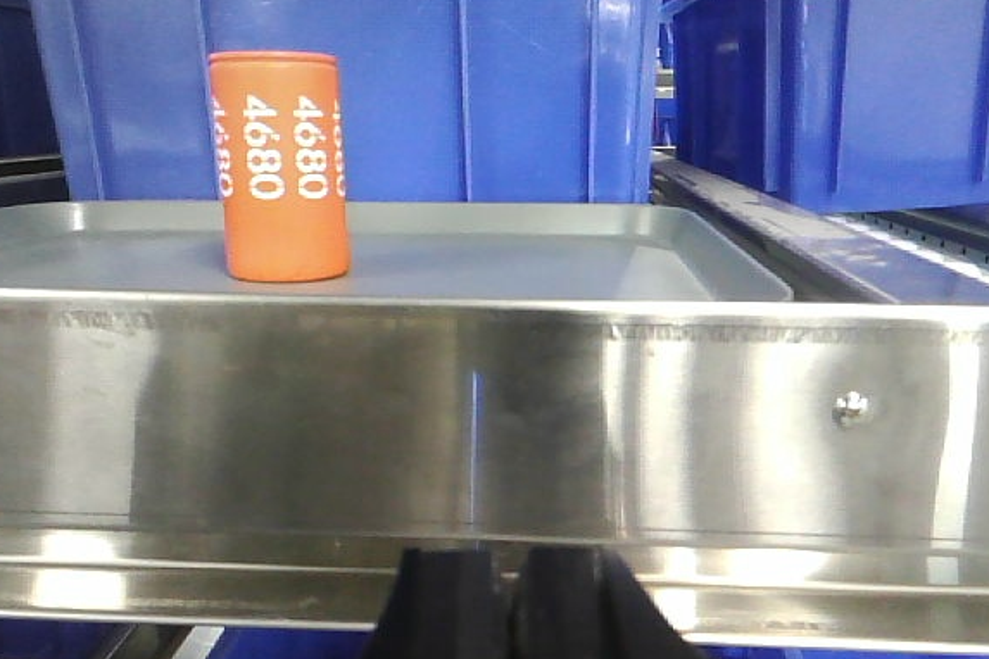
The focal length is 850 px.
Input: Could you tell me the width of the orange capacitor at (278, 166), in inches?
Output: 1.8 in
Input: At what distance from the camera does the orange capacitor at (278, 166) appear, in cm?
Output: Close to 30.5 cm.
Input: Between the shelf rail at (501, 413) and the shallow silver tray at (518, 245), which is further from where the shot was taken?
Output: I'd go with the shallow silver tray.
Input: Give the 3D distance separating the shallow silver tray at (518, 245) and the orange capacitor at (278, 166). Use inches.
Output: My estimate is 5.6 in.
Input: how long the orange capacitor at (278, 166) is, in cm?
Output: Looks like 8.2 cm.
